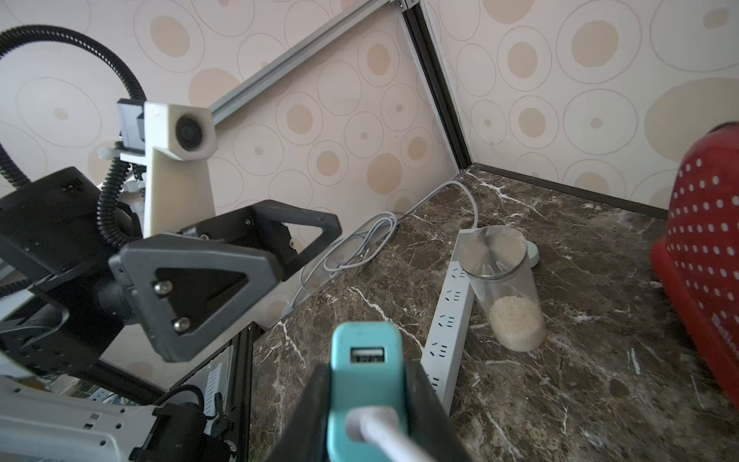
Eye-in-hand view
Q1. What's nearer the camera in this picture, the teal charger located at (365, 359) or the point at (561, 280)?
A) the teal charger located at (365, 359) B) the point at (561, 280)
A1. A)

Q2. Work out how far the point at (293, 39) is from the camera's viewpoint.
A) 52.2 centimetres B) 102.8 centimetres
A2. A)

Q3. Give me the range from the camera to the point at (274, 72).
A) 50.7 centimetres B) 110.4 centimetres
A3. A)

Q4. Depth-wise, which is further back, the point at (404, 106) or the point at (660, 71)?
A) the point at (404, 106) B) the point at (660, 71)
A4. A)

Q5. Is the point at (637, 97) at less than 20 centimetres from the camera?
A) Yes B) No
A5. B)

